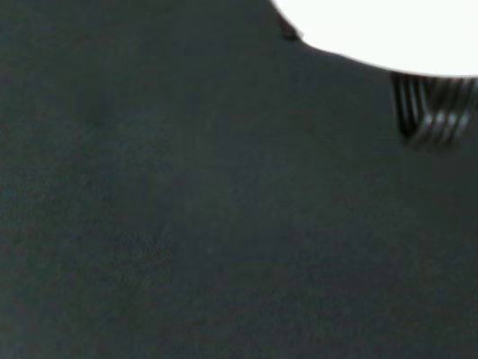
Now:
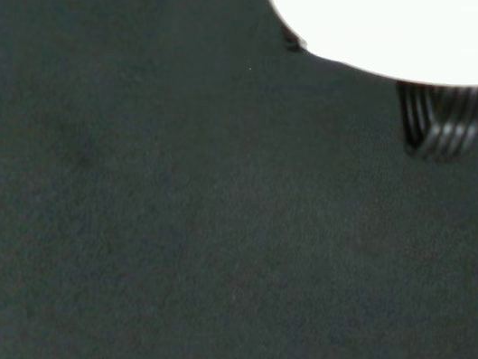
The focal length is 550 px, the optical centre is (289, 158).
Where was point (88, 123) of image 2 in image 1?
[105, 93]
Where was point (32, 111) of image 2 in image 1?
[61, 80]
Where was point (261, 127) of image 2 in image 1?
[246, 107]
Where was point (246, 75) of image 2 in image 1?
[238, 63]
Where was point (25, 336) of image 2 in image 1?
[31, 269]
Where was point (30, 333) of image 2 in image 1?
[35, 266]
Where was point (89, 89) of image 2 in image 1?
[109, 65]
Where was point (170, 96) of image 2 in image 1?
[175, 76]
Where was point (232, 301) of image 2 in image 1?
[207, 252]
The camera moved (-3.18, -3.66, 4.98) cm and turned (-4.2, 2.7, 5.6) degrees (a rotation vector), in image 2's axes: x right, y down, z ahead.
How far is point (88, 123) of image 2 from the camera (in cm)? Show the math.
Same point in image 1: (105, 93)
Lens distortion: small
Without the rotation = (105, 93) rotated by (4.2, -2.7, -5.6) degrees = (66, 70)
Disparity in y = 70 - 123 = -53 px
Pixels from centre = 70 - 158 = -88 px
Depth = (focal length * move down - pixels from centre * move ahead) / disparity = (550 * (-3.66) - (-88) * 4.98) / (-53) = (-2013 - (-438.24)) / (-53) = -1574.76 / (-53) = 29.7 cm
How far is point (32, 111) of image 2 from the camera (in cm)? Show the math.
Same point in image 1: (61, 80)
Lens distortion: small
Without the rotation = (61, 80) rotated by (4.2, -2.7, -5.6) degrees = (18, 61)
Disparity in y = 61 - 111 = -50 px
Pixels from centre = 61 - 158 = -97 px
Depth = (focal length * move down - pixels from centre * move ahead) / disparity = (550 * (-3.66) - (-97) * 4.98) / (-50) = (-2013 - (-483.06)) / (-50) = -1529.94 / (-50) = 30.6 cm
